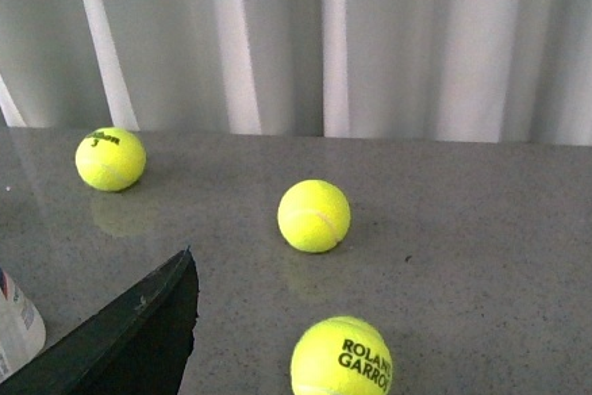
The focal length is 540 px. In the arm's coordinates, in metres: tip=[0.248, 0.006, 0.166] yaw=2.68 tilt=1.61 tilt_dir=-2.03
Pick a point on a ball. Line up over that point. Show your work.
Ball: pixel (341, 369)
Where the gripper would land: below the picture
Offset right in the picture ≈ -0.030 m
Offset up in the picture ≈ 0.149 m
Picture right, in the arm's axes = (cos(yaw), sin(yaw)) = (cos(2.68), sin(2.68)) = (-0.895, 0.445)
Picture up, in the arm's axes = (-sin(yaw), cos(yaw)) = (-0.445, -0.895)
Move = offset right × picture right + offset up × picture up = -0.030 × (-0.895, 0.445) + 0.149 × (-0.445, -0.895) = (-0.039, -0.147) m
Target = tip + move = (0.248, 0.006) + (-0.039, -0.147) = (0.209, -0.141) m
Length of the move = √((-0.039)² + (-0.147)²) = 0.152 m
Lined up to begin with (within 0.02 m)? 0.152 ≥ 0.02, so no
